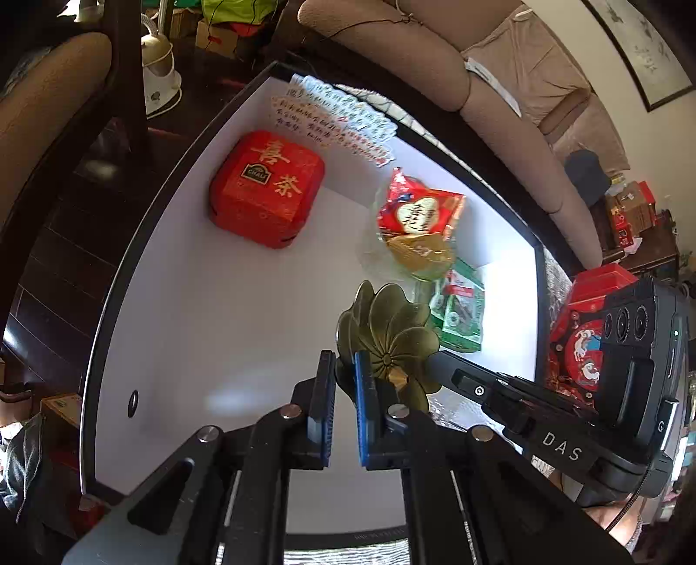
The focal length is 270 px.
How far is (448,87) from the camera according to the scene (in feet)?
2.020

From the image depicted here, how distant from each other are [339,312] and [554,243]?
4.395 feet

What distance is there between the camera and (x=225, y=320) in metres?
0.198

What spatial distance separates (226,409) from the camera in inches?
7.19

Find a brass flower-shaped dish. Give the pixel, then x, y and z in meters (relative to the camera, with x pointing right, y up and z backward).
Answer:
(391, 343), at (0.024, -0.028, -0.141)

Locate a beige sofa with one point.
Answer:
(537, 69)

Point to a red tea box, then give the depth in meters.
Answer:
(268, 186), 0.171 meters

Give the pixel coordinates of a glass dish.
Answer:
[423, 291]

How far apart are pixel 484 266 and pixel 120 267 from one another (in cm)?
37.0

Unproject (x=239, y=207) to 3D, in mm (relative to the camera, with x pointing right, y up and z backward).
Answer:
(-74, 58, -169)

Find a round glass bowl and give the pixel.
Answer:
(413, 247)

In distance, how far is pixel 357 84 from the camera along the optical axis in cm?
69.9

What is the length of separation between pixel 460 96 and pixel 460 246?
0.698 m

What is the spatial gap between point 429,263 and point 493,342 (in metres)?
0.152

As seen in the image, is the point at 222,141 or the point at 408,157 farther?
the point at 408,157

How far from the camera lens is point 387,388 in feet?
0.300

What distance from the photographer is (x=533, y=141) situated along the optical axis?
73.8 cm

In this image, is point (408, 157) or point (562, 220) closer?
point (408, 157)

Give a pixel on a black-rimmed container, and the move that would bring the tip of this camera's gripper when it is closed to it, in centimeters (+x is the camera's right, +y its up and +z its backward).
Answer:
(186,330), offset (-12.5, 0.5, -5.1)

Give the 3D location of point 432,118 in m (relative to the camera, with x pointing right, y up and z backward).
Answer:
(0.287, 0.587, -0.743)

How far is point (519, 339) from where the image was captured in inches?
9.74

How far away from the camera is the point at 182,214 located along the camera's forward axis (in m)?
0.132

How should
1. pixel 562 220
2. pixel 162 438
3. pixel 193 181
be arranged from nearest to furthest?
pixel 193 181 < pixel 162 438 < pixel 562 220
